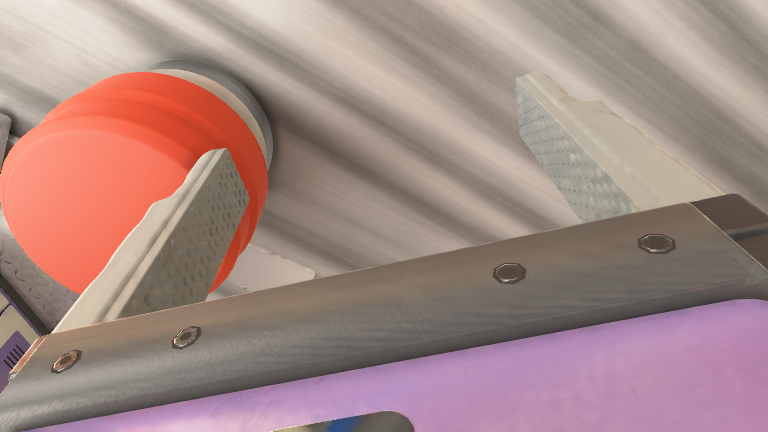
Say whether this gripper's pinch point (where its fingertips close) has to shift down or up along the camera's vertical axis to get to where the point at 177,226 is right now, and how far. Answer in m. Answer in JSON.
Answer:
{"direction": "down", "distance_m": 0.032}

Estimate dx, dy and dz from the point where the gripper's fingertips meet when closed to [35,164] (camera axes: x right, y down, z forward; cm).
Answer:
(-14.2, 0.7, 1.5)

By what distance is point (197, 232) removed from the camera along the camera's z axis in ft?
0.48

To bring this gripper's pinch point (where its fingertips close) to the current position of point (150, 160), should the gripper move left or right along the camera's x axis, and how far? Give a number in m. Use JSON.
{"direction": "left", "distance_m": 0.094}

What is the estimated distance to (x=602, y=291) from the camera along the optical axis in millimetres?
62

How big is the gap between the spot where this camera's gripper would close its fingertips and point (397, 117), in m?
0.13

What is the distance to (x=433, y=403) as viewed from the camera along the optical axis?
5.3 centimetres

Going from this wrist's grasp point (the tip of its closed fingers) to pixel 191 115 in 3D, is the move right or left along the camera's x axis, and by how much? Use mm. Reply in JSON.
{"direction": "left", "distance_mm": 85}

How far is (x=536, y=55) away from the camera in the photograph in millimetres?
287

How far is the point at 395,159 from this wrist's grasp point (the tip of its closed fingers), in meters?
0.14

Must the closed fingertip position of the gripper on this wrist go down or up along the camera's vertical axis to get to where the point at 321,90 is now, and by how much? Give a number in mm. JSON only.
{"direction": "up", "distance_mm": 49}

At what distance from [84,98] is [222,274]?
100 mm

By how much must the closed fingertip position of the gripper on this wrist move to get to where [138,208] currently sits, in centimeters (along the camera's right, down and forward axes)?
(-10.5, 2.5, 2.7)

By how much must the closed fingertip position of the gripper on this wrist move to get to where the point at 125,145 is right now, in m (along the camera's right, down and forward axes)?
(-0.102, 0.000, 0.011)

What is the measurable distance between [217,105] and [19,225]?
0.10m

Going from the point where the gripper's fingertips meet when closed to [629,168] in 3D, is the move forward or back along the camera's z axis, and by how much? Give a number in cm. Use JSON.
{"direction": "back", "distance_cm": 8.1}

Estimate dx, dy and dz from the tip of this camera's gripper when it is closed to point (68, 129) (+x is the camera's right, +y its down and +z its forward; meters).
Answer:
(-0.124, -0.006, 0.008)

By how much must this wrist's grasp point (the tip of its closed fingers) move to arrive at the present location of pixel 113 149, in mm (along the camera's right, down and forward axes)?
(-108, 1, 12)

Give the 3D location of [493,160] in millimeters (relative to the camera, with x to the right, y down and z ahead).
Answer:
(75, -38, 323)
